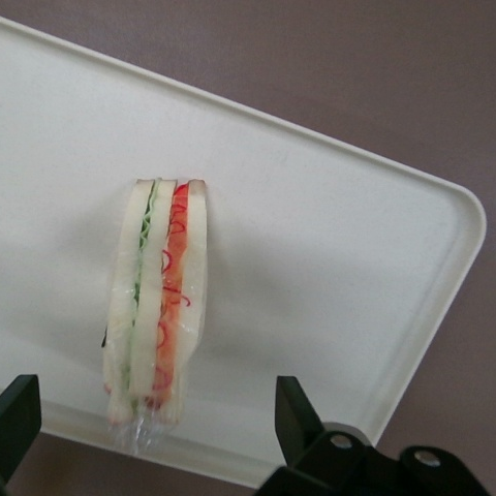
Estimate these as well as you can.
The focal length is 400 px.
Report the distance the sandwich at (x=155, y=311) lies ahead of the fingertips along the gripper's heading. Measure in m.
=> 0.044
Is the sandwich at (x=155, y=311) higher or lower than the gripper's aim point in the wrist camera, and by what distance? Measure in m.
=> up: 0.016
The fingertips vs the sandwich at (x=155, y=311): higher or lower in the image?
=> lower
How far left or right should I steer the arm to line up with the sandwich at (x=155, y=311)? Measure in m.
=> left: 0.006
